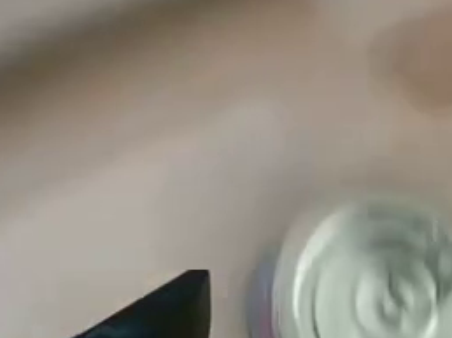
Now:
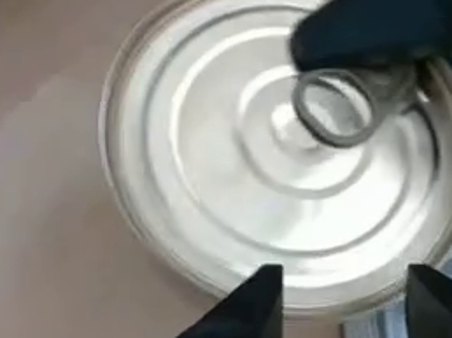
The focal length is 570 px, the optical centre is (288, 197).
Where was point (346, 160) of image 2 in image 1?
moved
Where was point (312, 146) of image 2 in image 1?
moved
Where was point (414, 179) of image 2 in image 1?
moved
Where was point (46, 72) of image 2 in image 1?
[250, 97]
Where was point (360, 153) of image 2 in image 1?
moved
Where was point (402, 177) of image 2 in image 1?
moved
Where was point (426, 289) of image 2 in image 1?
on the gripper
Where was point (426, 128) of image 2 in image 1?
moved
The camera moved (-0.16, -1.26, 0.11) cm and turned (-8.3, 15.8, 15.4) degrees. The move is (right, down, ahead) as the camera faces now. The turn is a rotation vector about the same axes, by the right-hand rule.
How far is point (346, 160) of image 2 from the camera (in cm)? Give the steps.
Same point in image 1: it moved, so can't triangulate
Depth by eye ≈ 13.4 cm
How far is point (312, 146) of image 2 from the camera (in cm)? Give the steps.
Same point in image 1: it moved, so can't triangulate
Depth by eye ≈ 13.2 cm
